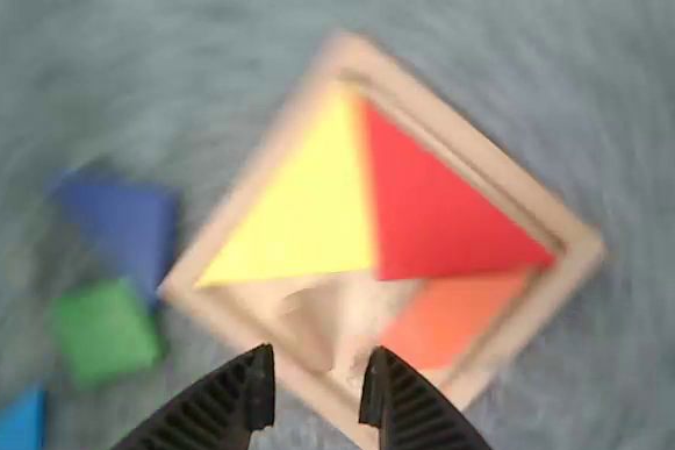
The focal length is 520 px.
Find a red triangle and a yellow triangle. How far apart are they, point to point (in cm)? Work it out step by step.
Red triangle: pixel (430, 215), depth ≈ 19.6 cm
Yellow triangle: pixel (303, 215), depth ≈ 20.1 cm
Offset in the image plane ≈ 4.8 cm
Depth offset = 20.1 − 19.6 = 0.5 cm
Distance = √(offset in the image plane² + depth offset²) = √(4.8² + 0.5²) = 4.8 cm
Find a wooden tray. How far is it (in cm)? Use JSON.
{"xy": [582, 251], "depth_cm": 19.7}
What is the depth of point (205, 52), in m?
0.198
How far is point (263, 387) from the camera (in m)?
0.116
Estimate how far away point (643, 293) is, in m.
0.208
